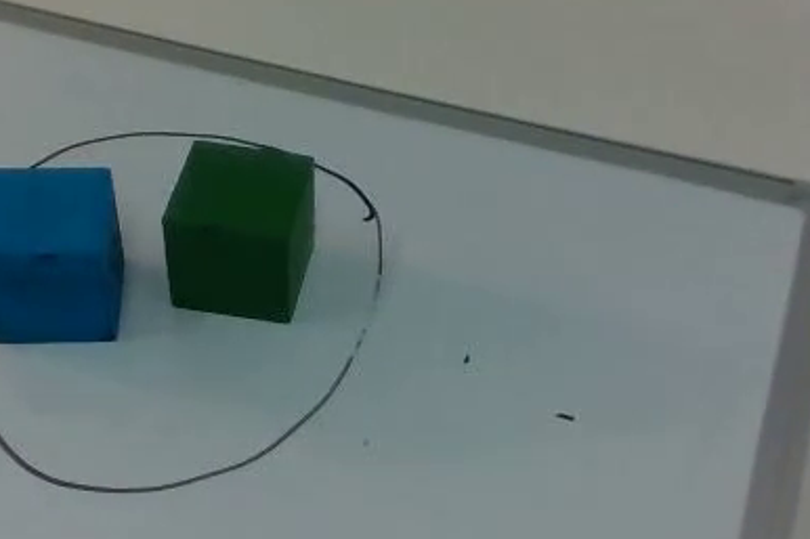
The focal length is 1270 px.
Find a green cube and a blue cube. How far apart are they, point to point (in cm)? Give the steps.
Green cube: at (238, 221), depth: about 47.5 cm
Blue cube: at (47, 242), depth: about 46.8 cm
Offset in the image plane: about 7.0 cm
Depth offset = 47.5 - 46.8 = 0.7 cm
Total distance = sqrt(offset in the image plane^2 + depth offset^2) = sqrt(7.0^2 + 0.7^2) = 7.0 cm
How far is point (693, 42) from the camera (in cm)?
64.1
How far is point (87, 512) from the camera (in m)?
0.45
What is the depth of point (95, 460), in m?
0.47
